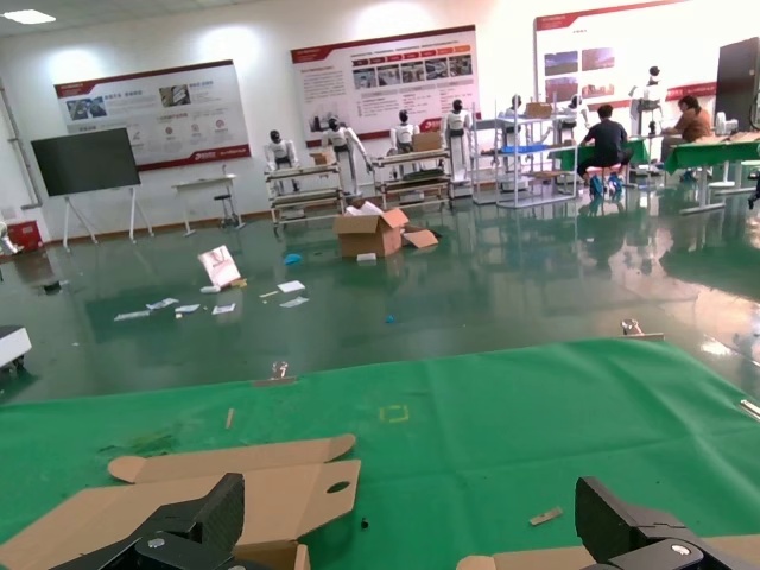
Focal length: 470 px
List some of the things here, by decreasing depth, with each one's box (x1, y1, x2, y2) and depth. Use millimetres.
1. humanoid robot: [322, 118, 373, 196]; 6677 mm
2. humanoid robot: [390, 110, 420, 177]; 6653 mm
3. humanoid robot: [441, 99, 471, 183]; 6613 mm
4. white desk: [172, 175, 245, 236]; 6523 mm
5. humanoid robot: [265, 129, 299, 195]; 6452 mm
6. red and white poster: [291, 26, 479, 141]; 6384 mm
7. red and white poster: [55, 61, 251, 171]; 6089 mm
8. black display screen: [32, 128, 140, 197]; 5865 mm
9. red and white poster: [536, 0, 750, 107]; 5801 mm
10. humanoid robot: [629, 66, 666, 135]; 5785 mm
11. open brown cardboard box: [334, 208, 408, 258]; 4294 mm
12. white paper sheet: [278, 280, 305, 293]; 4151 mm
13. white paper bag: [198, 246, 241, 287]; 4021 mm
14. open brown cardboard box: [0, 435, 361, 570]; 481 mm

